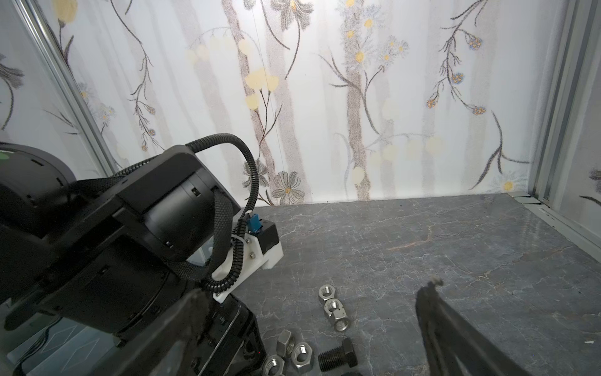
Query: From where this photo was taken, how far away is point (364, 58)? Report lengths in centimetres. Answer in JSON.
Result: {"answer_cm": 46.9}
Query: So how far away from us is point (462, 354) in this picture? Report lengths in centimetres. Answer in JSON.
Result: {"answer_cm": 6.6}
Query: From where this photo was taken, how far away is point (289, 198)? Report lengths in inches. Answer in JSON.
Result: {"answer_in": 24.6}
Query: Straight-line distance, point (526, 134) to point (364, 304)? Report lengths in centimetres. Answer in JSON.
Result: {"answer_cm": 50.4}
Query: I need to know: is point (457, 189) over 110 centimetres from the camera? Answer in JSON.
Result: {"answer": false}
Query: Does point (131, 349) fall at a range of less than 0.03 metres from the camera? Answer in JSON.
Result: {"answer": false}
